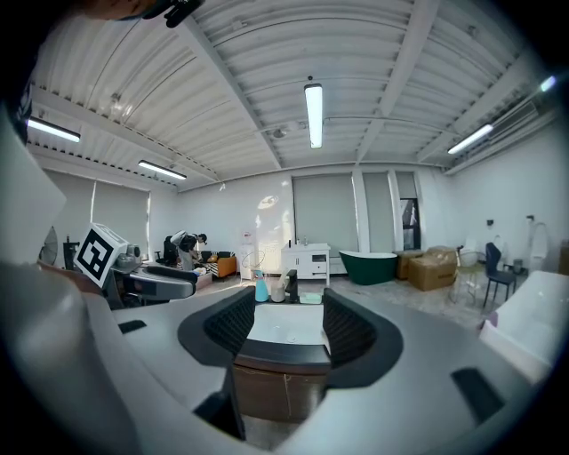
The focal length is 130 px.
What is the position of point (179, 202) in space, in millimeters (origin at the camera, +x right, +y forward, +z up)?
(-3808, 3990, 797)

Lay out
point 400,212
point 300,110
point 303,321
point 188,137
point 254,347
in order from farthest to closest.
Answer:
point 400,212 → point 188,137 → point 300,110 → point 303,321 → point 254,347

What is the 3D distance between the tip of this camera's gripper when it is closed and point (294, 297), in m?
0.71

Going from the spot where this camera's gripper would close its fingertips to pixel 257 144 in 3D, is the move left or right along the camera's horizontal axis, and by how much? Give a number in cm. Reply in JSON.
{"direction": "left", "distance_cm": 56.4}

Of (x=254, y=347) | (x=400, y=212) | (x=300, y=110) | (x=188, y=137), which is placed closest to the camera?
(x=254, y=347)

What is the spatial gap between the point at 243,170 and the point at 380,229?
12.510 ft

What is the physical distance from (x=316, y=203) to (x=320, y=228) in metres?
0.65

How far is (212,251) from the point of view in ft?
11.84

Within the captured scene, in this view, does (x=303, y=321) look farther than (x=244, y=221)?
No

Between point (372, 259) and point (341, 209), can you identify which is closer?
point (372, 259)

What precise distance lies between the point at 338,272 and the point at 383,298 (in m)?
1.30

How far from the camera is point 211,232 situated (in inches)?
143.39

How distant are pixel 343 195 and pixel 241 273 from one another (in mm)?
3150

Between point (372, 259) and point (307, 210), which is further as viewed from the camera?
point (307, 210)

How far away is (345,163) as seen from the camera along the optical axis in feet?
9.98

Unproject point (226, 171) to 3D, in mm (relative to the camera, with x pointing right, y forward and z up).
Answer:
(-1675, 3417, 1470)

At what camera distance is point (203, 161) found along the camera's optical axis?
2696 mm

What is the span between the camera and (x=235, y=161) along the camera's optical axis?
2942mm

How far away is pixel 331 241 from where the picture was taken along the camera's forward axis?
10.285ft

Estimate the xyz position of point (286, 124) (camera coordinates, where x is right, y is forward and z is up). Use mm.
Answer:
(5, 1596, 1374)

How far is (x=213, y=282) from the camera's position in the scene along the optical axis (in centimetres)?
273.4

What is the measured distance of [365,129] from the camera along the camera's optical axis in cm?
189.3

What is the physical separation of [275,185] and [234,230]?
1.63 meters

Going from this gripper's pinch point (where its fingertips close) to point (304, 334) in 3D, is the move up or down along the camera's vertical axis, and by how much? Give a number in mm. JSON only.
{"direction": "down", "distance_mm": 505}

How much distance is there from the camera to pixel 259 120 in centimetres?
171.5

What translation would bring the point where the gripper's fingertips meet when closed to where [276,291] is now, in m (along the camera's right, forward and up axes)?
(-0.045, 0.590, -0.316)

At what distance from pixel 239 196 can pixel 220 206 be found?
657 millimetres
